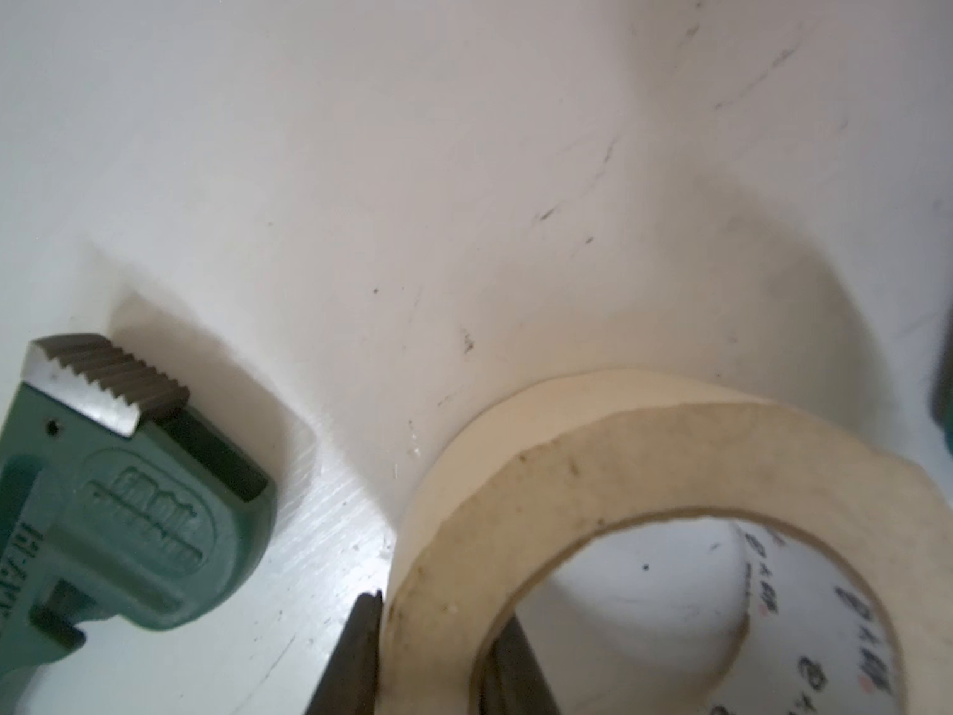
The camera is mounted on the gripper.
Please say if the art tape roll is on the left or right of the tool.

right

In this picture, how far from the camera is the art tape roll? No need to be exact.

3 inches

